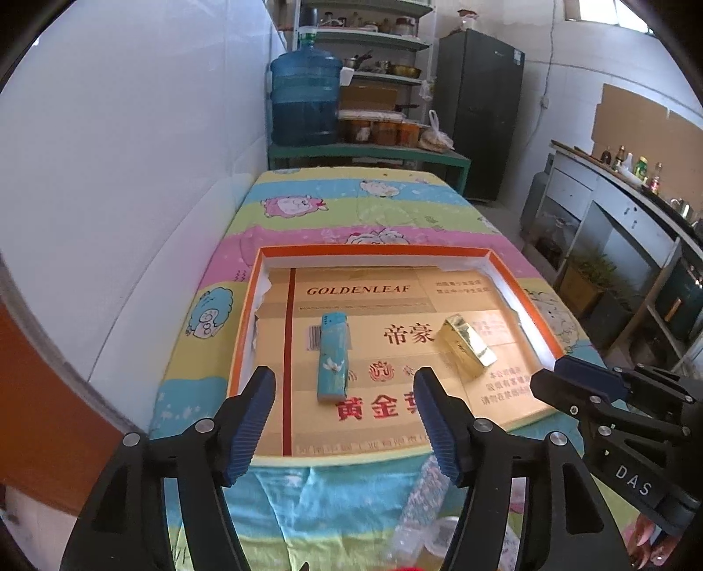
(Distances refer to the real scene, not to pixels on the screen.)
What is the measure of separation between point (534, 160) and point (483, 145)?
0.454m

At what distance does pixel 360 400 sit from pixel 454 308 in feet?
0.488

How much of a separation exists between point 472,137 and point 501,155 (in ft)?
1.141

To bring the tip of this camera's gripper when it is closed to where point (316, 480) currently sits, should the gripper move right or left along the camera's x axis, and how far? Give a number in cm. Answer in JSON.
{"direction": "left", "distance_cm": 2.0}

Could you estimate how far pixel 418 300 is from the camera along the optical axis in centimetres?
28.7

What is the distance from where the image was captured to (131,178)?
0.498 feet

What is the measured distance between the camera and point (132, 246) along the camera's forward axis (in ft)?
0.546

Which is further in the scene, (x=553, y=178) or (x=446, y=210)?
(x=553, y=178)

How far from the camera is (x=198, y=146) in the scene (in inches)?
10.88

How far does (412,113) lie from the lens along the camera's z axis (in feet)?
5.635

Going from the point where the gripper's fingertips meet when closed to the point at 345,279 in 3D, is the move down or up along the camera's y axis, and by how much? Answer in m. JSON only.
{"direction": "up", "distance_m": 0.059}

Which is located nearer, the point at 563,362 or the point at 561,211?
the point at 563,362

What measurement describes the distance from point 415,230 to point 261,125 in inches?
24.94

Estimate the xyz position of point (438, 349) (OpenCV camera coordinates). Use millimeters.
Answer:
(85, 45, 239)

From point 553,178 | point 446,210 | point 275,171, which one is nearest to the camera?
point 446,210

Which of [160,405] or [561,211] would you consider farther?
[561,211]

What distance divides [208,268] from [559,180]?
1582 millimetres

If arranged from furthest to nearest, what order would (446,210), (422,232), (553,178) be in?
1. (553,178)
2. (446,210)
3. (422,232)

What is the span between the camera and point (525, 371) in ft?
0.728

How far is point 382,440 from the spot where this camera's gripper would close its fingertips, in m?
0.086

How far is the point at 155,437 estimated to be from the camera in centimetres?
15.7

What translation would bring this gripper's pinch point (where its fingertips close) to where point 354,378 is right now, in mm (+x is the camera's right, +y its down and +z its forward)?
(7, 29, 84)

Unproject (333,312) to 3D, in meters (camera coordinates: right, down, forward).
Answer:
(-0.012, 0.011, 0.245)

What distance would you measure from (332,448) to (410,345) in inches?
4.54

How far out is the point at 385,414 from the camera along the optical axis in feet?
0.635

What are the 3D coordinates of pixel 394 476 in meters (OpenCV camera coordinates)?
(0.033, 0.121, 0.157)

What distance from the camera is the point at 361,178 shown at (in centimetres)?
60.4
